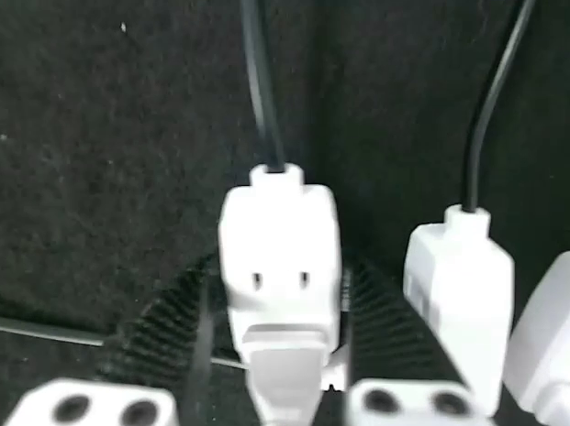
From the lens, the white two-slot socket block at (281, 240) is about 9.8 centimeters away.
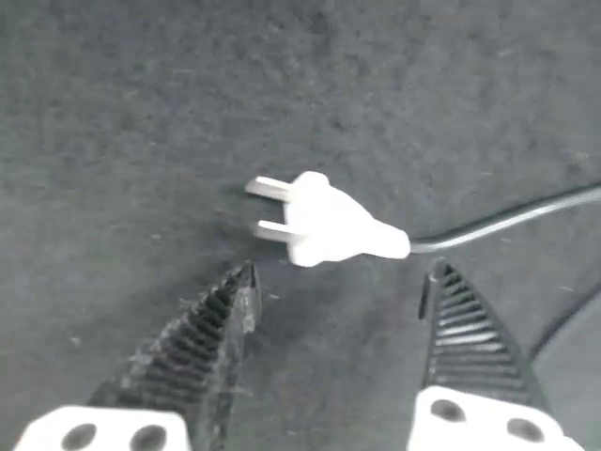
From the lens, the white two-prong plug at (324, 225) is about 12.2 centimeters away.
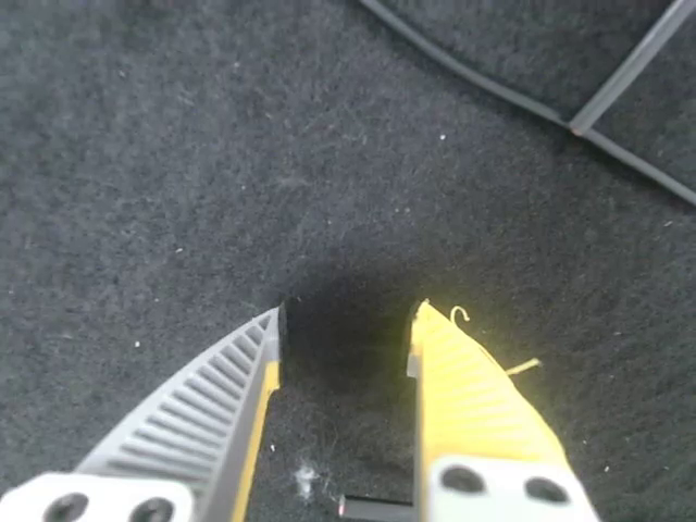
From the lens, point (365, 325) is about 12.4 centimeters away.
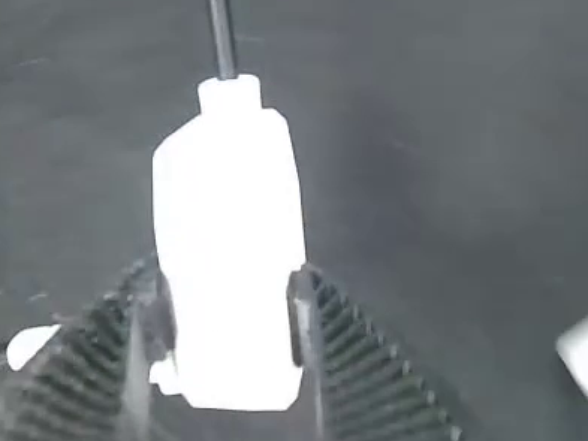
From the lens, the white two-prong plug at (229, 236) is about 12.9 centimeters away.
